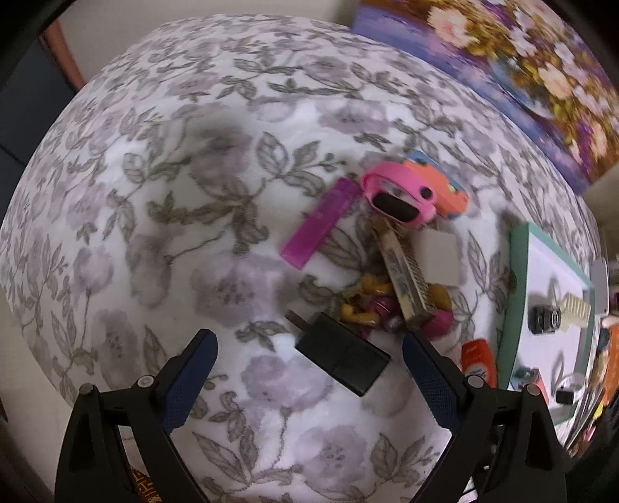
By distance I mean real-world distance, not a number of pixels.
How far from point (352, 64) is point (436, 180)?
0.207 meters

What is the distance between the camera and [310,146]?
0.192 meters

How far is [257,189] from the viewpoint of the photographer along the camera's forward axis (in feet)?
0.590

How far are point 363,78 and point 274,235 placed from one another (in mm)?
233

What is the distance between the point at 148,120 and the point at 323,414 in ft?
1.117

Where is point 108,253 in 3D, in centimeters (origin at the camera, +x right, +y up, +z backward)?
(-18.2, 1.1, -15.9)

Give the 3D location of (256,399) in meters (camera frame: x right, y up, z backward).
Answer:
(-0.038, -0.096, -0.149)

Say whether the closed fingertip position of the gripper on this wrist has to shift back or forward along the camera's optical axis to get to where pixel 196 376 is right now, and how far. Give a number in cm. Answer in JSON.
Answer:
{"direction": "back", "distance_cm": 4.6}

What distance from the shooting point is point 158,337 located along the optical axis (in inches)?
5.96

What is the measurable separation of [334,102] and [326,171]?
0.268 ft

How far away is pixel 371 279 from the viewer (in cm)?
15.1

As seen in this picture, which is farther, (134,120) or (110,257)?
(134,120)

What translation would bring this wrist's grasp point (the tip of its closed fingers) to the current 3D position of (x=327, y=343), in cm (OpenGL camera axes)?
(1.1, -0.8, 0.5)

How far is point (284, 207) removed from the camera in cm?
17.9

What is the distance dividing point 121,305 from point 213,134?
174mm

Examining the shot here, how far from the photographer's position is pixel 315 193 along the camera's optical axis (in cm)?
18.3

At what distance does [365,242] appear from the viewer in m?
0.178

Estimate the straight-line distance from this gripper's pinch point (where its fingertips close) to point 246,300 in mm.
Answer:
56

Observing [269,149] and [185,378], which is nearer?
[185,378]

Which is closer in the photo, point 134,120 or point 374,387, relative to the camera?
point 374,387

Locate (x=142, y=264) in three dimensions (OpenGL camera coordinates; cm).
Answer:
(-13.6, 0.1, -16.1)

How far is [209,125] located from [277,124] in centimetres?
6.8

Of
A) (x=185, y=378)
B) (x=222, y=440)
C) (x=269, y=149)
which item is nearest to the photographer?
(x=185, y=378)

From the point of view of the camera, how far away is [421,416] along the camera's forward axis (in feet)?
0.505

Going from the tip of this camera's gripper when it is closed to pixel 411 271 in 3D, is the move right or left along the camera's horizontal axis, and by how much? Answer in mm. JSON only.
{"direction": "right", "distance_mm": 63}

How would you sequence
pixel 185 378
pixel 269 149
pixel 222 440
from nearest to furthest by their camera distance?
pixel 185 378
pixel 222 440
pixel 269 149

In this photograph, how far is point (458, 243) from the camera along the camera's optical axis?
0.609ft
